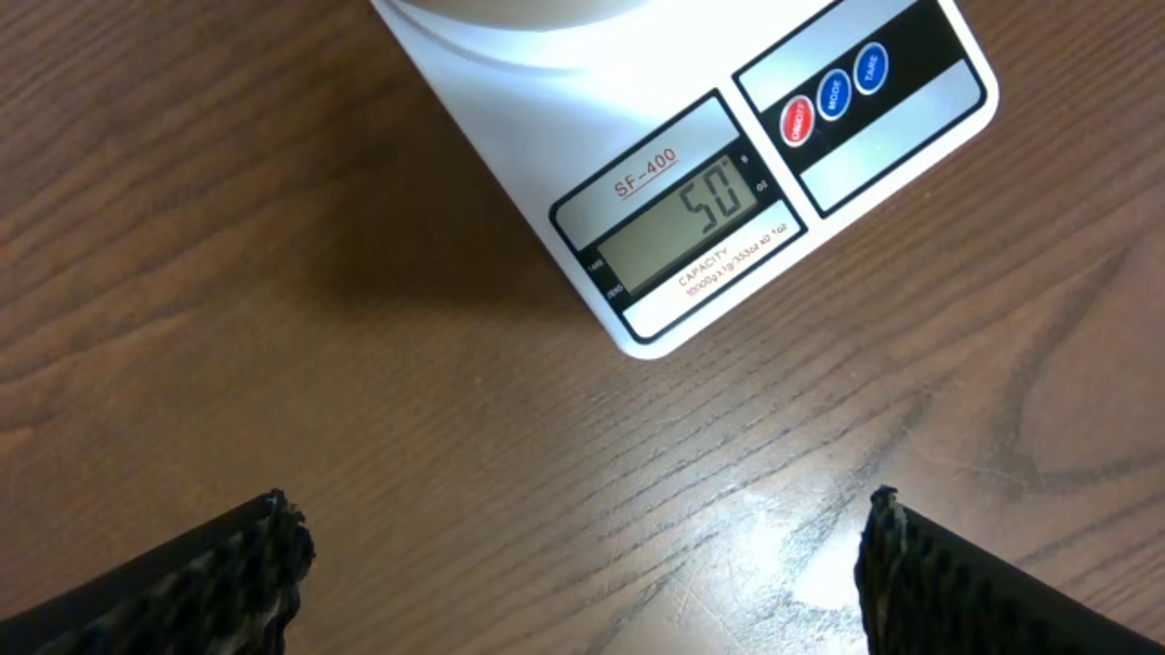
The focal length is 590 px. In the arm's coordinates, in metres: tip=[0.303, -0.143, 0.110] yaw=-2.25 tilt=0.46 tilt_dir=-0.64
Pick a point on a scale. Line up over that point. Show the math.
Scale: at (547, 128)
Where the gripper would land: (590, 421)
Error right in the picture ≈ -0.014 m
Error up in the picture ≈ 0.098 m
Picture right, in the arm's axes = (cos(yaw), sin(yaw)) = (cos(-2.25), sin(-2.25)) = (-0.628, -0.778)
Picture up, in the arm's axes = (-sin(yaw), cos(yaw)) = (0.778, -0.628)
Move = error right × picture right + error up × picture up = -0.014 × (-0.628, -0.778) + 0.098 × (0.778, -0.628) = (0.085, -0.051) m
New position = tip + move = (0.303, -0.143) + (0.085, -0.051) = (0.388, -0.194) m
Length of the move = √(0.085² + (-0.051)²) = 0.099 m
Lined up before the move (within 0.02 m)? 0.099 ≥ 0.02, so no
